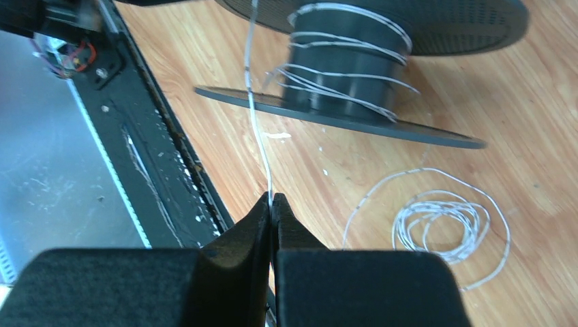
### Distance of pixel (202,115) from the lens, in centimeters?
38.2 cm

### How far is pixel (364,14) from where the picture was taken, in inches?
6.4 in

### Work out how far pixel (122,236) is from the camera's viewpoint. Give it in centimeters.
44.7 cm

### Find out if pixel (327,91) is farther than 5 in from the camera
yes

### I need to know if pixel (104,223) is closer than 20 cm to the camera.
no

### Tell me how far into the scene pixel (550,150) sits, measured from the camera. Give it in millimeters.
254 mm

